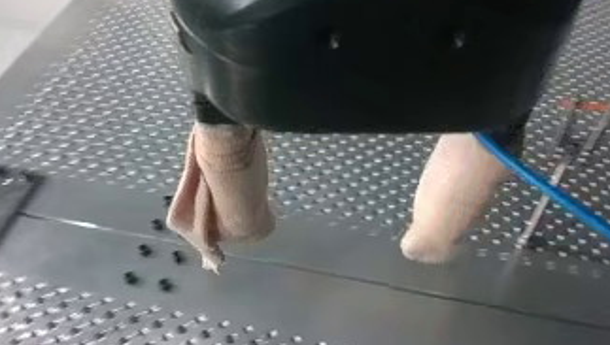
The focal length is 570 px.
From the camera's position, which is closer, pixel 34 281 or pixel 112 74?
pixel 34 281

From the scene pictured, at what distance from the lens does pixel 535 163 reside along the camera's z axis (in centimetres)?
60.7

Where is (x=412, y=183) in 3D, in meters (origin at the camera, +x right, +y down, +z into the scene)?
(0.109, 0.012, 0.580)

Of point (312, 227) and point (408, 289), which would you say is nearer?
point (408, 289)

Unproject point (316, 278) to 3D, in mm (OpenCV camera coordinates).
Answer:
(10, 92, 496)

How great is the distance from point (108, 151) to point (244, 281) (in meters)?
0.217

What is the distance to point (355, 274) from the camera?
0.500 m

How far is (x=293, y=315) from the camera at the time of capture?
47.0 centimetres

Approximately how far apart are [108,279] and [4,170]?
0.568 feet

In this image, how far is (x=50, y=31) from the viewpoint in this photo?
744 mm

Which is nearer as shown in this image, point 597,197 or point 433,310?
point 433,310

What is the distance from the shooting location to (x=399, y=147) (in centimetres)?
61.7

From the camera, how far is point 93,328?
456 mm

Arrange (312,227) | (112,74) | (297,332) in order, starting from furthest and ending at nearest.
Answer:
(112,74) > (312,227) > (297,332)

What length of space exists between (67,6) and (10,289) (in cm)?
45.3

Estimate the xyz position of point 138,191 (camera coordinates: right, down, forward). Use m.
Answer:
(-0.161, 0.018, 0.559)

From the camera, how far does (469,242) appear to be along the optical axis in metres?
0.531

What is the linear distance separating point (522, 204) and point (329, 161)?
7.76 inches

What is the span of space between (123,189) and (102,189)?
20mm

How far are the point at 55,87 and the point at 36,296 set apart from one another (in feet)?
0.930

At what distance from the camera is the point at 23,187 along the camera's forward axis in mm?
552

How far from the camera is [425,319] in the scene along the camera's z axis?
1.548ft

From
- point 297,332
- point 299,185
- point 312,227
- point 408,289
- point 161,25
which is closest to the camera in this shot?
point 297,332
